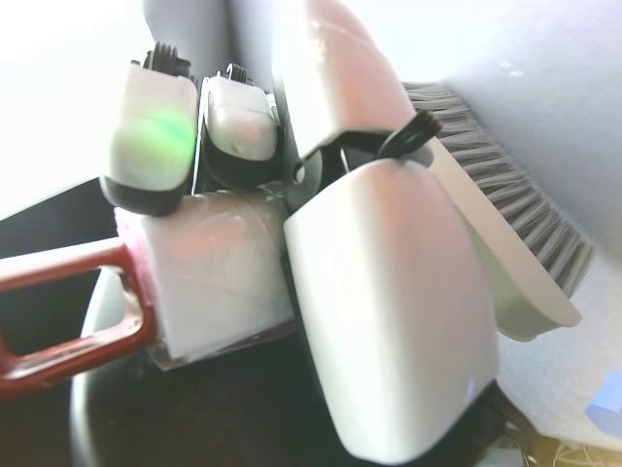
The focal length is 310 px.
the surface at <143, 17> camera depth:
0.356 meters
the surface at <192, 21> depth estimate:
0.390 meters
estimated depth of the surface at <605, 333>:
0.200 meters
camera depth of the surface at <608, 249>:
0.175 meters
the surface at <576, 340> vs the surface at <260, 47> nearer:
the surface at <576, 340>
